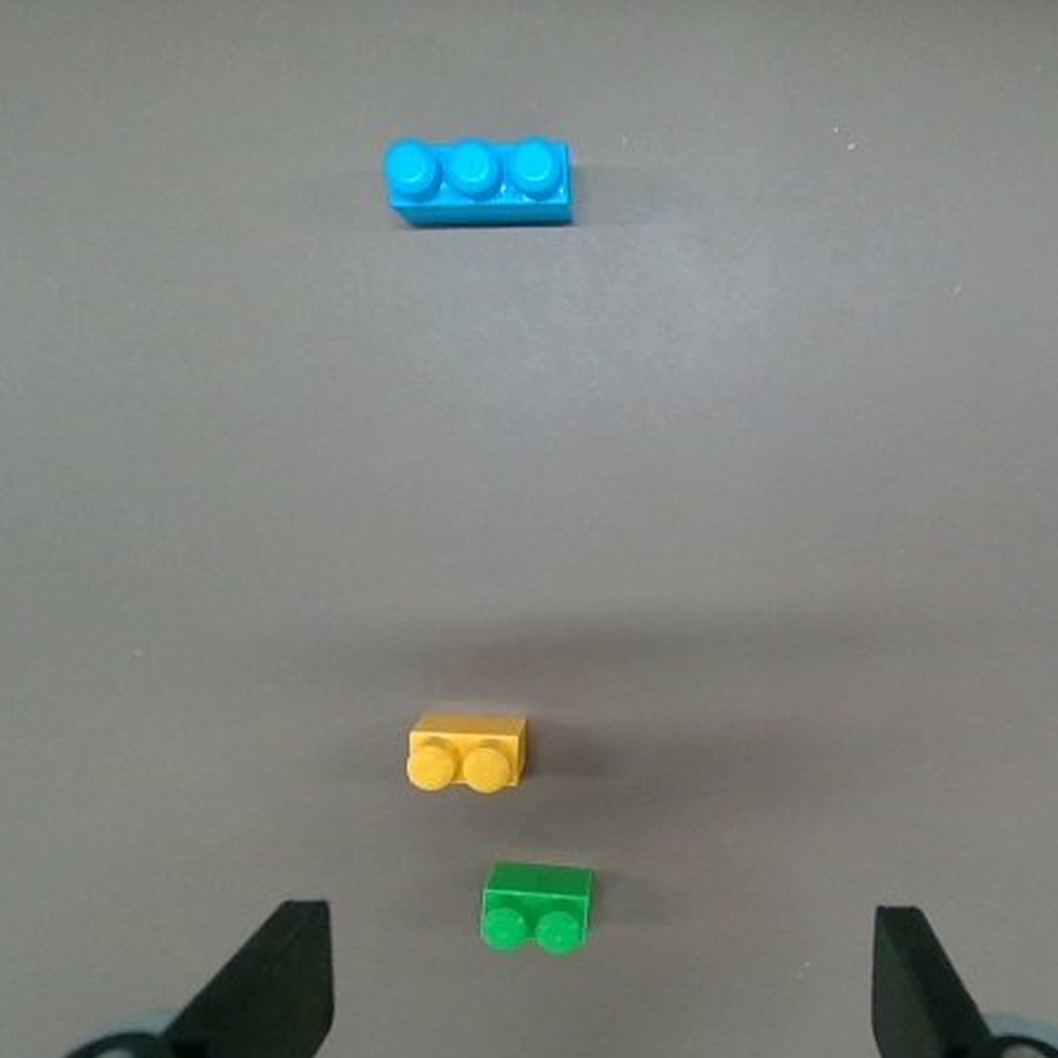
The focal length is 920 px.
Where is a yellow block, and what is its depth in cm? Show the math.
Location: (476, 751)
Edges: (408, 750), (524, 755)
Apparent size = sqrt((524 - 408)**2 + (755 - 750)**2) = 116 px
True size ~ 6.5 cm
Distance = focal length * true size / apparent size = 920 * 6.5 / 116 = 51.6 cm
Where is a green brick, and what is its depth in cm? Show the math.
Location: (533, 900)
Edges: (485, 903), (588, 912)
Apparent size = sqrt((588 - 485)**2 + (912 - 903)**2) = 103 px
True size ~ 6.1 cm
Distance = focal length * true size / apparent size = 920 * 6.1 / 103 = 54.5 cm
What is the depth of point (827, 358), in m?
0.54
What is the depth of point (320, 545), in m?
0.55
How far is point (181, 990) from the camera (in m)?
0.59
